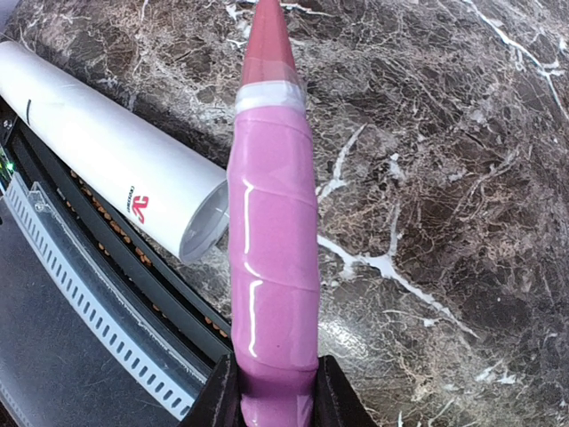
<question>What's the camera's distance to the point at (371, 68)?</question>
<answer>About 201 millimeters.</answer>
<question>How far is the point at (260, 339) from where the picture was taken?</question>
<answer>About 73 millimeters.</answer>
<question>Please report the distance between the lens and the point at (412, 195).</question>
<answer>About 198 millimeters.</answer>
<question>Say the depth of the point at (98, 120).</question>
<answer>About 186 millimeters.</answer>
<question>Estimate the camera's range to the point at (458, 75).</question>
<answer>About 187 millimeters.</answer>
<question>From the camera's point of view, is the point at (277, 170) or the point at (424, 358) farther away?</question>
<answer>The point at (424, 358).</answer>
